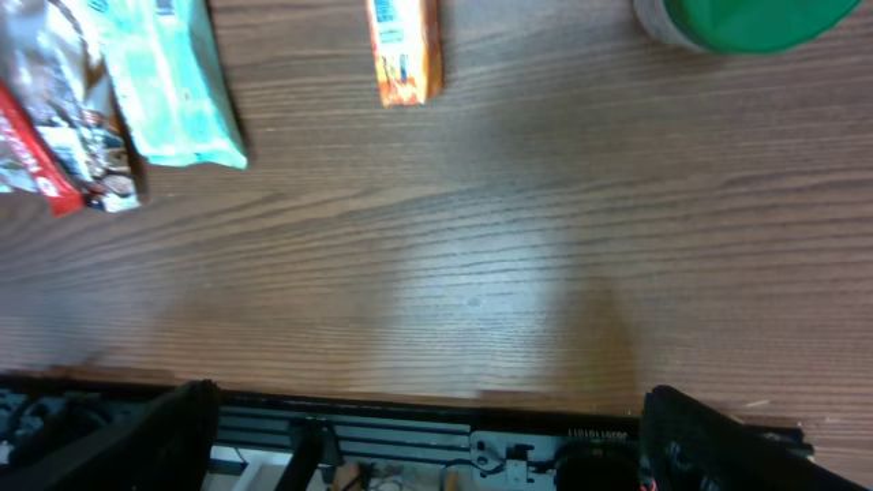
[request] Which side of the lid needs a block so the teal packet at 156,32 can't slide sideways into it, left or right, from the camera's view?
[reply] Left
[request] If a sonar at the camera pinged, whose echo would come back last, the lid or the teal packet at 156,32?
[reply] The teal packet
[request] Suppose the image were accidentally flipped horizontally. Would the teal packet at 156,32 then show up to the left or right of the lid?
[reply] Right
